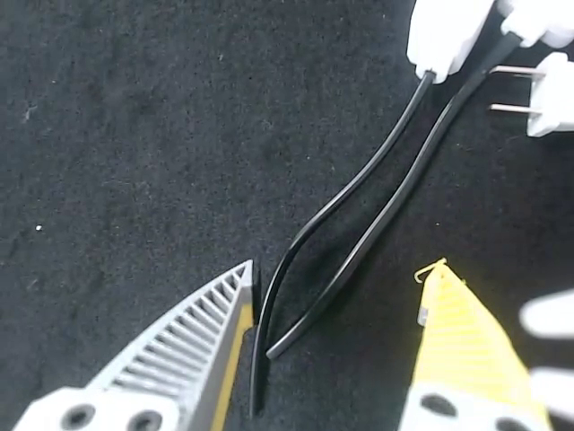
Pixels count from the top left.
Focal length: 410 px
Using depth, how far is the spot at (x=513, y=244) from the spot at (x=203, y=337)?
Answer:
10.2cm.
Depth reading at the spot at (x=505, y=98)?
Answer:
13.8cm.
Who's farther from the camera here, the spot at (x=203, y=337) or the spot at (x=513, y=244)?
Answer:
The spot at (x=513, y=244).
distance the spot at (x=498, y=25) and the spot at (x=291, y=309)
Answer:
12.2cm.
